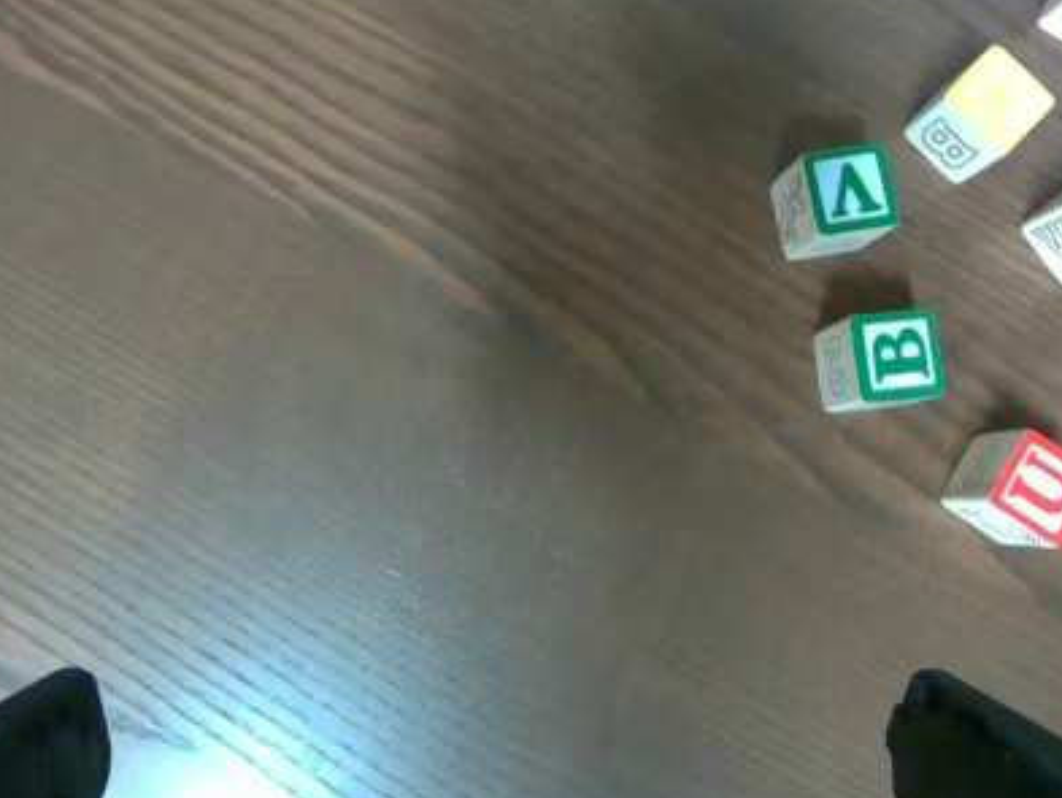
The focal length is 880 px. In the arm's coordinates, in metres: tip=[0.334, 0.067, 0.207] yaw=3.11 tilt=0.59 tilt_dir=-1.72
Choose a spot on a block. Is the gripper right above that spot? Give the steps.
Block: at (987, 109)
Where the gripper would land: (442, 590)
Gap right in the picture ≈ 0.188 m
Gap up in the picture ≈ 0.168 m
Picture right, in the arm's axes = (cos(yaw), sin(yaw)) = (cos(3.11), sin(3.11)) = (-1.000, 0.032)
Picture up, in the arm's axes = (-sin(yaw), cos(yaw)) = (-0.032, -1.000)
Move = gap right * picture right + gap up * picture up = 0.188 * (-1.000, 0.032) + 0.168 * (-0.032, -1.000) = (-0.193, -0.162) m
New position = tip + move = (0.334, 0.067) + (-0.193, -0.162) = (0.141, -0.095) m
Length of the move = sqrt((-0.193)^2 + (-0.162)^2) = 0.252 m
Lined up (within 0.02 m)? 0.252 >= 0.02, so no
